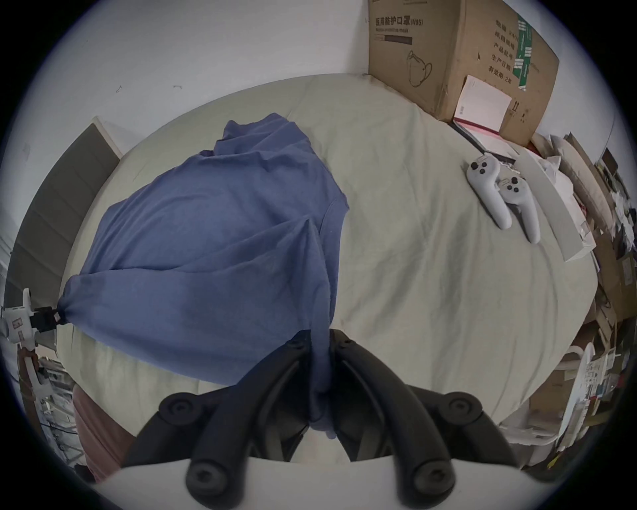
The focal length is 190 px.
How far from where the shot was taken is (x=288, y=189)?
0.227 meters

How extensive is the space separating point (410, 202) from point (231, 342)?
0.256m

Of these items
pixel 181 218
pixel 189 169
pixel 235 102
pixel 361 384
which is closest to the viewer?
pixel 361 384

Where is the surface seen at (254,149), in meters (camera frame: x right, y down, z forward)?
(-0.103, -0.172, 0.265)

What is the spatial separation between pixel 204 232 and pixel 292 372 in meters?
0.208

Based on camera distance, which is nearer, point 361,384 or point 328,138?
point 361,384

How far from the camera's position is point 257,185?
9.26 inches

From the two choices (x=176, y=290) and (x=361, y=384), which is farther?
(x=176, y=290)

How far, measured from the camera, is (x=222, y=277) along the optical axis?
17.8 centimetres

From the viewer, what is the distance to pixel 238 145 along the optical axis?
0.905ft

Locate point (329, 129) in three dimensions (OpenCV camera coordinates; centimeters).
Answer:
(2.2, -23.7, 30.6)

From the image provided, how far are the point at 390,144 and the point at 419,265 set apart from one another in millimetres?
226

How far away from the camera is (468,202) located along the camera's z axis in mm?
214

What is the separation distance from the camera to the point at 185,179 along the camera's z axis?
0.850 ft

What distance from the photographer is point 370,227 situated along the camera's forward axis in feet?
0.666

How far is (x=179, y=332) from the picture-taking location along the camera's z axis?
0.490 feet

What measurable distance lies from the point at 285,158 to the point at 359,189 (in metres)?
0.112

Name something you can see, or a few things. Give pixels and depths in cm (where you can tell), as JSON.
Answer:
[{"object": "booklet", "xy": [482, 104]}, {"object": "fabric", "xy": [214, 242], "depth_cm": 20.1}]
